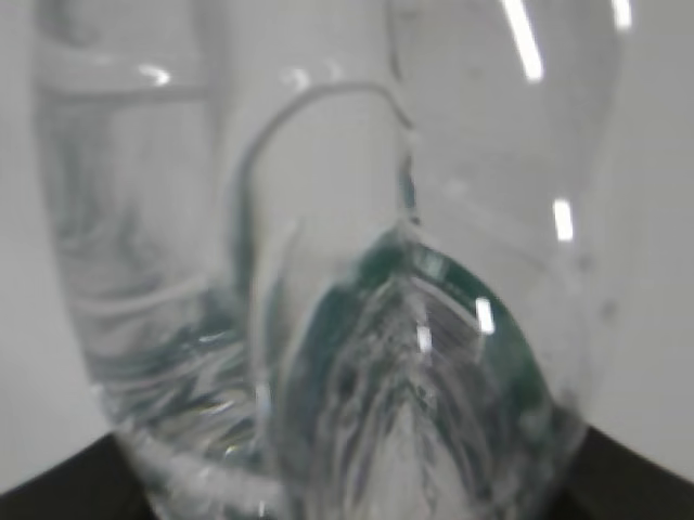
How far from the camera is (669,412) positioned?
0.28m

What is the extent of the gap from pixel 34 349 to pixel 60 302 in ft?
0.10

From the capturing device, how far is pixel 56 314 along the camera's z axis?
12.61 inches

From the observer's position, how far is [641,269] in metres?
0.29

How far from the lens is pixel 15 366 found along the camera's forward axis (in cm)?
29.2

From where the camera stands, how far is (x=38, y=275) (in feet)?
1.01

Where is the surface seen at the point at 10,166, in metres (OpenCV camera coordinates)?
(-0.183, -0.040, 0.289)

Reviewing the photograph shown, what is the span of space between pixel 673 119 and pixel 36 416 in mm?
390

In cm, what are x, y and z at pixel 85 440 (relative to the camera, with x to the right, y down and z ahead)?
(-16.9, 12.8, 34.3)

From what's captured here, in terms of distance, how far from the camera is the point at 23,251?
0.977 feet

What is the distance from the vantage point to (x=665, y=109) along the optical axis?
28.9 cm

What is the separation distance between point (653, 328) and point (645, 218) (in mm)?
60

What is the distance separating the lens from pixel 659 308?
0.29 metres

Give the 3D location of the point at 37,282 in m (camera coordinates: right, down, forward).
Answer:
(-0.179, 0.024, 0.307)

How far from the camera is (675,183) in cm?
28.5
